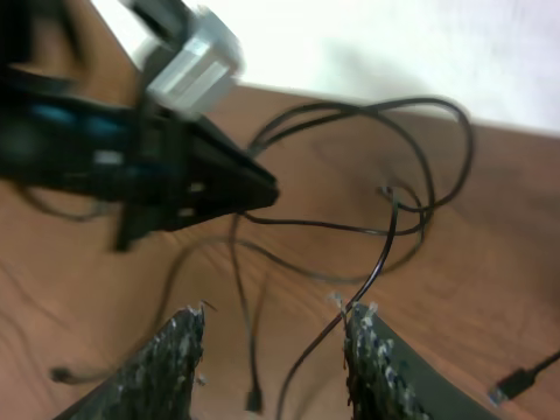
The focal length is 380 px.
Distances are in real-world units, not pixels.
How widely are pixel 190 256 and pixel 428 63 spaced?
419mm

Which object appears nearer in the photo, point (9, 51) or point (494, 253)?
point (9, 51)

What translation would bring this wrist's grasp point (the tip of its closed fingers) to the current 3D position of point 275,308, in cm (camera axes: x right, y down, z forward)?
(-0.1, 8.7, 37.1)

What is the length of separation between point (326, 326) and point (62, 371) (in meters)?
0.37

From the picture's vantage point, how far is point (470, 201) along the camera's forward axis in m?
0.47

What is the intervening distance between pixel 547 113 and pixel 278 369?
1.450ft

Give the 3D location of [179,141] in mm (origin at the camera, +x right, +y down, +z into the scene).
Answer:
(-55, -37, 202)

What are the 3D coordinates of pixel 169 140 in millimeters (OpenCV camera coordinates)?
(-59, -37, 201)

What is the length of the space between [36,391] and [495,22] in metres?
0.73

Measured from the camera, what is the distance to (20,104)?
0.610ft

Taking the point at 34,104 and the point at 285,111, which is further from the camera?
the point at 285,111

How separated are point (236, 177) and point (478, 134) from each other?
41.2 cm

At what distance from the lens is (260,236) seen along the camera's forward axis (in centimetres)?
53.4

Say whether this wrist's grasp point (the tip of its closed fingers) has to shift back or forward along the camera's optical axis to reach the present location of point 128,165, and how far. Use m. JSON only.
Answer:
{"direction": "forward", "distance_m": 0.100}

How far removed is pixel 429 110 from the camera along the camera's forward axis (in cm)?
56.2

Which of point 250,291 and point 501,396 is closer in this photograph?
point 501,396

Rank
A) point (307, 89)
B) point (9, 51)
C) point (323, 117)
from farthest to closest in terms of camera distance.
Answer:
point (307, 89)
point (323, 117)
point (9, 51)

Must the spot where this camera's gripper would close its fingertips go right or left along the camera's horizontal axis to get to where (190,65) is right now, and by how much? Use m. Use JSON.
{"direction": "left", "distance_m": 0.037}

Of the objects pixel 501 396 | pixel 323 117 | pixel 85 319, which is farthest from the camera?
pixel 323 117

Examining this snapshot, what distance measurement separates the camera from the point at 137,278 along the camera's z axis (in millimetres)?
560

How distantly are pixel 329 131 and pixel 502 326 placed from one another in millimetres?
357

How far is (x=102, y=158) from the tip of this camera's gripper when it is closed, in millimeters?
151

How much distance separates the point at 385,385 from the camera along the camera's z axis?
63mm

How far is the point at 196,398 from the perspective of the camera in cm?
43.4

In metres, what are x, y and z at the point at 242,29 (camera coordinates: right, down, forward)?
(-0.065, -0.305, 0.633)

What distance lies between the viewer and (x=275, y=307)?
1.531 ft

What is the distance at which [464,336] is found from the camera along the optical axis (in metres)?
0.39
